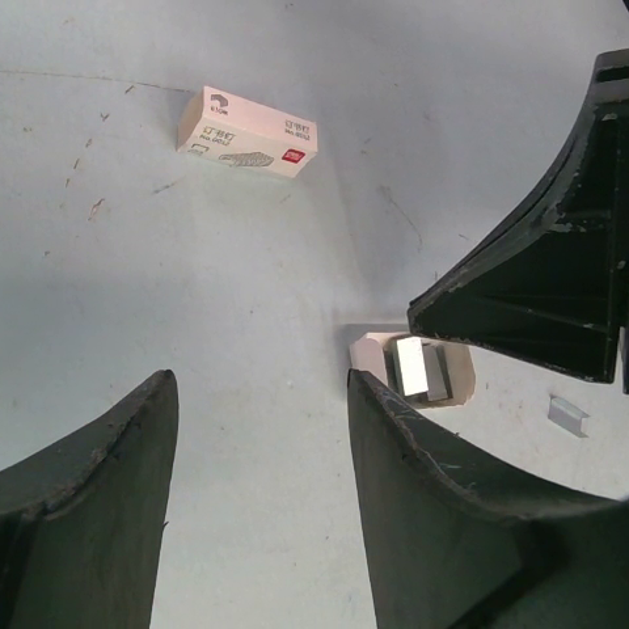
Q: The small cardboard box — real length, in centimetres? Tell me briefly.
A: That's around 5.8 centimeters.
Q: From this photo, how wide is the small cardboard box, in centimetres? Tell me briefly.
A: roughly 2.9 centimeters
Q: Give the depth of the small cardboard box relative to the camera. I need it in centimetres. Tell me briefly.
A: I'd estimate 23.1 centimeters.
